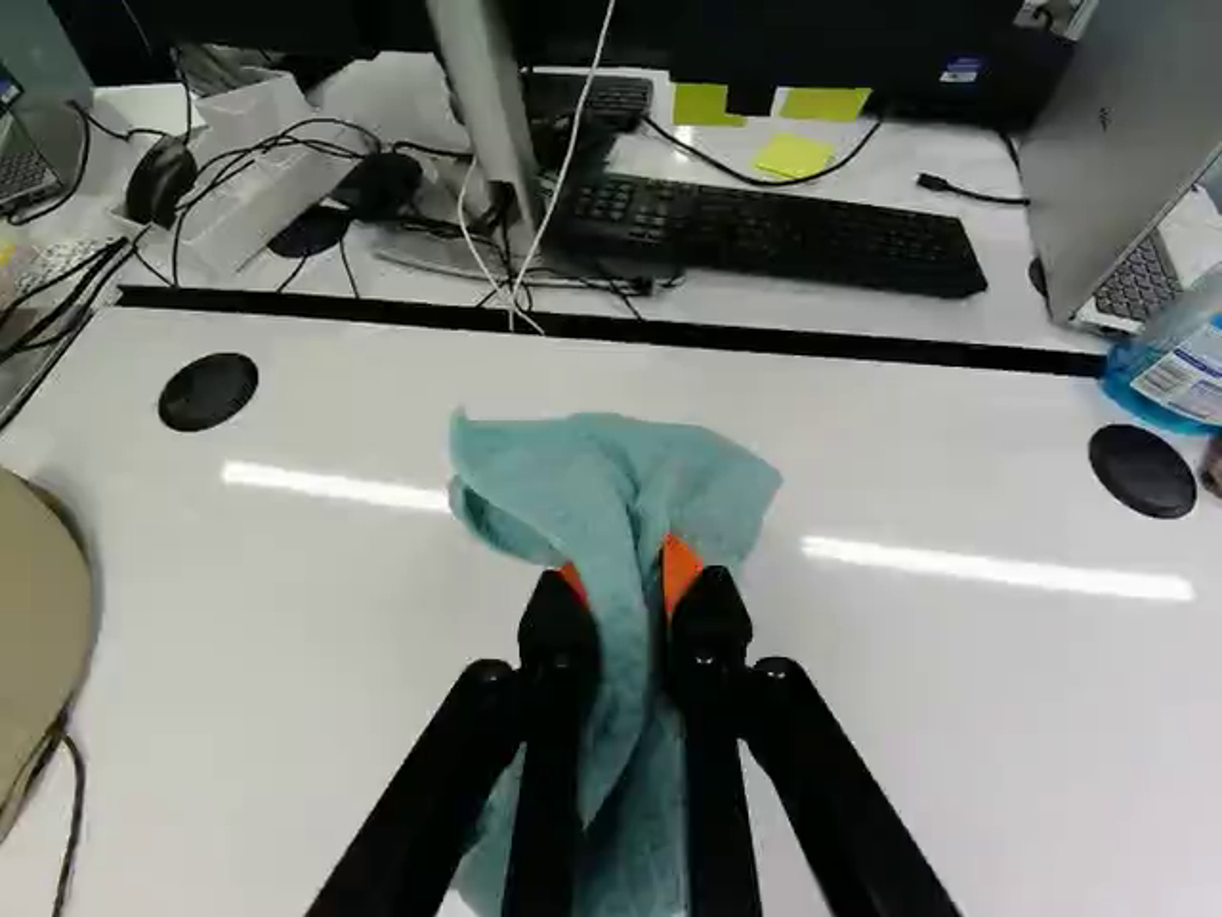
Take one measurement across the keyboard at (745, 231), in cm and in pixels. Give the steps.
Real span ≈ 42.7 cm
Endpoints: (556, 212), (974, 256)
Apparent span = √((974 − 556)² + (256 − 212)²) = 420 px
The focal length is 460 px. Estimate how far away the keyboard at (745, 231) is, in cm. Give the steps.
Distance from the camera = focal length × real span ÷ apparent span = 460 × 42.7 ÷ 420 = 46.8 cm
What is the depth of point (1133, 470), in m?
0.376
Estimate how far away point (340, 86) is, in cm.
56.3
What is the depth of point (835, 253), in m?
0.453
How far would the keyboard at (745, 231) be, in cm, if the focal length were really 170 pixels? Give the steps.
Distance from the camera = focal length × real span ÷ apparent span = 170 × 42.7 ÷ 420 = 17.3 cm
